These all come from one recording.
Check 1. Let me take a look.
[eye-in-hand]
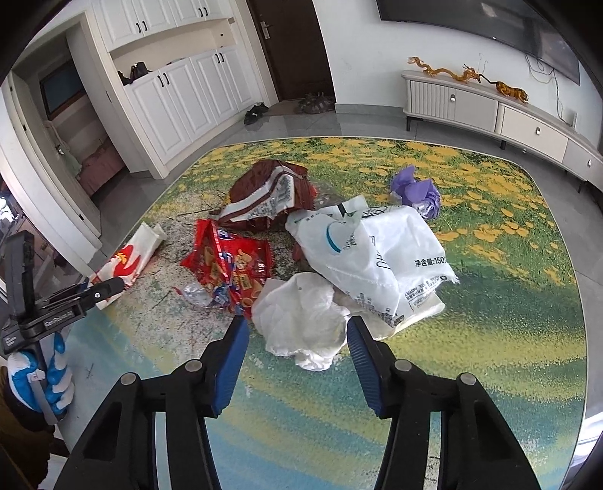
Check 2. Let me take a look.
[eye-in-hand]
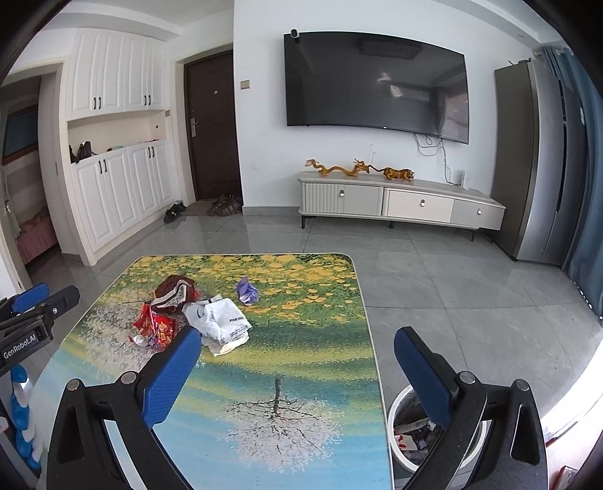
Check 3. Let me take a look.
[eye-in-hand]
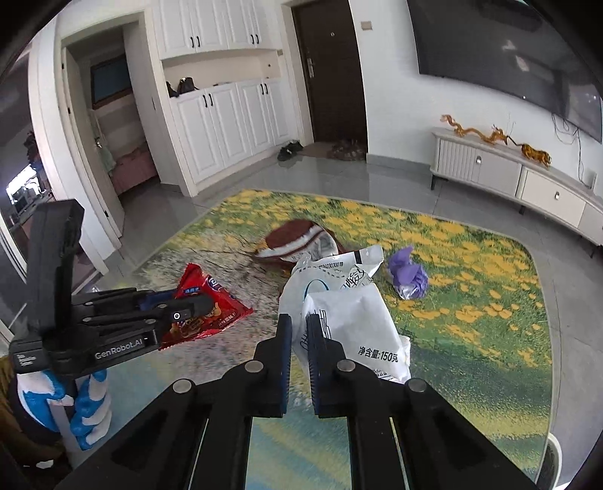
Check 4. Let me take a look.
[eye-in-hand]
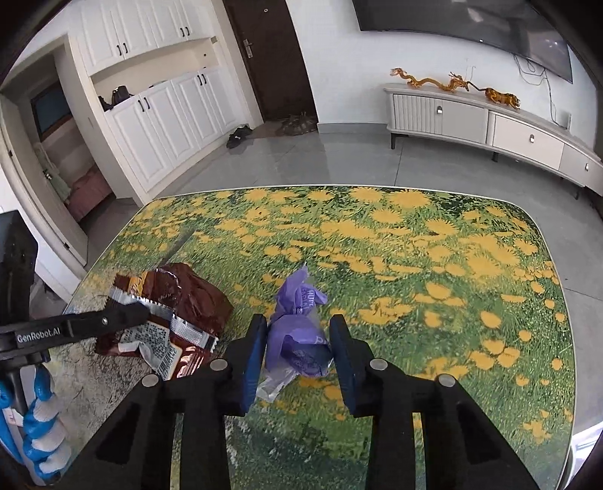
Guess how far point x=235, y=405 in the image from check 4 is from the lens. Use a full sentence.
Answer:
Point x=235, y=405 in the image from check 4 has a depth from the camera of 6.4 cm.
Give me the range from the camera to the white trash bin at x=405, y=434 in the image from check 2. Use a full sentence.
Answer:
Relative to the camera, the white trash bin at x=405, y=434 in the image from check 2 sits at a depth of 45.0 cm.
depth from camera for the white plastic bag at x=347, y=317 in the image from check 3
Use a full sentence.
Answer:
The estimated depth of the white plastic bag at x=347, y=317 in the image from check 3 from the camera is 13.7 cm.
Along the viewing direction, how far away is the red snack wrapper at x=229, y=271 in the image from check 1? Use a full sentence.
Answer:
The red snack wrapper at x=229, y=271 in the image from check 1 is at a depth of 15.2 cm.
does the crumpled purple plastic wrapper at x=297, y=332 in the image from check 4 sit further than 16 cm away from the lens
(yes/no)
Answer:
No.
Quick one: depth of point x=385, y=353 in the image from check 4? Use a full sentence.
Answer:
Point x=385, y=353 in the image from check 4 is at a depth of 11.7 cm.
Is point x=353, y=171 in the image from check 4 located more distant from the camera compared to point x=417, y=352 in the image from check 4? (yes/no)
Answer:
Yes.
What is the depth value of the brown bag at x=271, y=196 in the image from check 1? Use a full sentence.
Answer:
The brown bag at x=271, y=196 in the image from check 1 has a depth from the camera of 20.8 cm.
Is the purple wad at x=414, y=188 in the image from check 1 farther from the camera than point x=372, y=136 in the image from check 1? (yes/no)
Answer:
No.
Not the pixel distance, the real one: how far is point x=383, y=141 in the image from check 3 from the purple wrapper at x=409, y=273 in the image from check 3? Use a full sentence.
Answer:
Point x=383, y=141 in the image from check 3 and the purple wrapper at x=409, y=273 in the image from check 3 sit about 183.7 cm from each other.
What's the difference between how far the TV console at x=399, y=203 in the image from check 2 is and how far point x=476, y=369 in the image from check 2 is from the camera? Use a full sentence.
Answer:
How much farther the TV console at x=399, y=203 in the image from check 2 is than point x=476, y=369 in the image from check 2 from the camera: 94.4 cm.
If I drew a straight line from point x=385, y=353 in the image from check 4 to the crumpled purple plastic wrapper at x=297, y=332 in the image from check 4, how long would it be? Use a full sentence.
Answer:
The actual distance between point x=385, y=353 in the image from check 4 and the crumpled purple plastic wrapper at x=297, y=332 in the image from check 4 is close to 5.6 cm.
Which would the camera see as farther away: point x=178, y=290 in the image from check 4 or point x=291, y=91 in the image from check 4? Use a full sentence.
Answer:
Between point x=178, y=290 in the image from check 4 and point x=291, y=91 in the image from check 4, the greater distance from the camera belongs to point x=291, y=91 in the image from check 4.
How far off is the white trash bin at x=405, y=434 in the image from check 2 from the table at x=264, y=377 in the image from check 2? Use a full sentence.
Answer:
The Euclidean distance from the table at x=264, y=377 in the image from check 2 to the white trash bin at x=405, y=434 in the image from check 2 measures 49.7 cm.
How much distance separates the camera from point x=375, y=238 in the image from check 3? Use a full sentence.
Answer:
From where the picture was taken, point x=375, y=238 in the image from check 3 is about 30.0 cm away.
